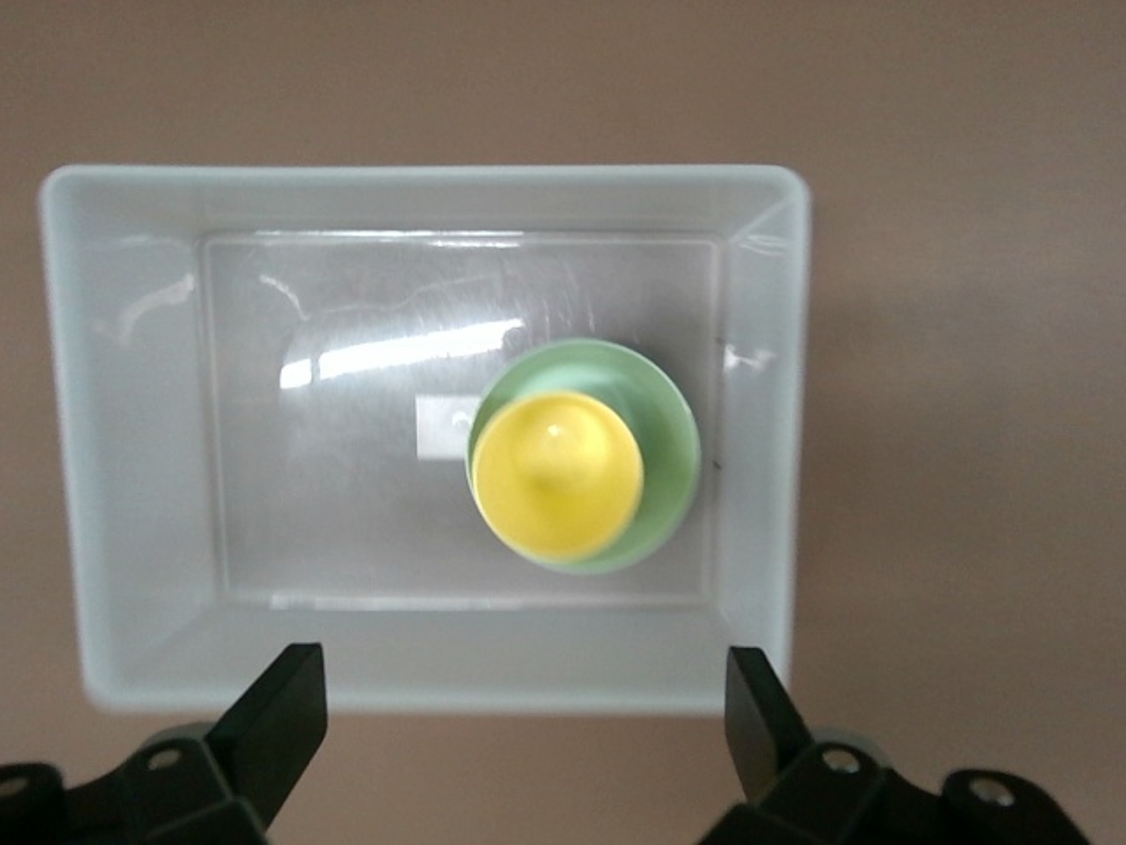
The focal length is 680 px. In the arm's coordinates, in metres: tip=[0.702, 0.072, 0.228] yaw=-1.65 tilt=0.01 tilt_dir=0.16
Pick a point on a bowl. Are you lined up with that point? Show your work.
Bowl: at (665, 440)
Where the gripper would land: (547, 542)
Offset right in the picture ≈ 0.060 m
Offset up in the picture ≈ 0.041 m
Picture right, in the arm's axes = (cos(yaw), sin(yaw)) = (cos(-1.65), sin(-1.65)) = (-0.079, -0.997)
Picture up, in the arm's axes = (-sin(yaw), cos(yaw)) = (0.997, -0.079)
Move = offset right · picture right + offset up · picture up = 0.060 · (-0.079, -0.997) + 0.041 · (0.997, -0.079) = (0.036, -0.063) m
New position = tip + move = (0.702, 0.072) + (0.036, -0.063) = (0.738, 0.009) m
Distance to move = √(0.036² + (-0.063)²) = 0.073 m
Lined up (within 0.02 m)? 0.073 ≥ 0.02, so no
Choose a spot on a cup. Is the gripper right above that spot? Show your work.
Cup: at (558, 472)
Where the gripper would land: (547, 542)
Offset right in the picture ≈ 0.007 m
Offset up in the picture ≈ 0.032 m
Picture right, in the arm's axes = (cos(yaw), sin(yaw)) = (cos(-1.65), sin(-1.65)) = (-0.079, -0.997)
Picture up, in the arm's axes = (-sin(yaw), cos(yaw)) = (0.997, -0.079)
Move = offset right · picture right + offset up · picture up = 0.007 · (-0.079, -0.997) + 0.032 · (0.997, -0.079) = (0.031, -0.010) m
New position = tip + move = (0.702, 0.072) + (0.031, -0.010) = (0.733, 0.062) m
Distance to move = √(0.031² + (-0.010)²) = 0.033 m
Lined up (within 0.02 m)? 0.033 ≥ 0.02, so no
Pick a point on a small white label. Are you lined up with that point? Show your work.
Small white label: at (440, 423)
Where the gripper would land: (547, 542)
Offset right in the picture ≈ -0.062 m
Offset up in the picture ≈ 0.049 m
Picture right, in the arm's axes = (cos(yaw), sin(yaw)) = (cos(-1.65), sin(-1.65)) = (-0.079, -0.997)
Picture up, in the arm's axes = (-sin(yaw), cos(yaw)) = (0.997, -0.079)
Move = offset right · picture right + offset up · picture up = -0.062 · (-0.079, -0.997) + 0.049 · (0.997, -0.079) = (0.054, 0.058) m
New position = tip + move = (0.702, 0.072) + (0.054, 0.058) = (0.756, 0.130) m
Distance to move = √(0.054² + 0.058²) = 0.079 m
Lined up (within 0.02 m)? 0.079 ≥ 0.02, so no
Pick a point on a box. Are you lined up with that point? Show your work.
Box: at (423, 175)
Where the gripper would land: (547, 542)
Offset right in the picture ≈ -0.046 m
Offset up in the picture ≈ 0.158 m
Picture right, in the arm's axes = (cos(yaw), sin(yaw)) = (cos(-1.65), sin(-1.65)) = (-0.079, -0.997)
Picture up, in the arm's axes = (-sin(yaw), cos(yaw)) = (0.997, -0.079)
Move = offset right · picture right + offset up · picture up = -0.046 · (-0.079, -0.997) + 0.158 · (0.997, -0.079) = (0.161, 0.033) m
New position = tip + move = (0.702, 0.072) + (0.161, 0.033) = (0.863, 0.105) m
Distance to move = √(0.161² + 0.033²) = 0.164 m
Lined up (within 0.02 m)? 0.164 ≥ 0.02, so no
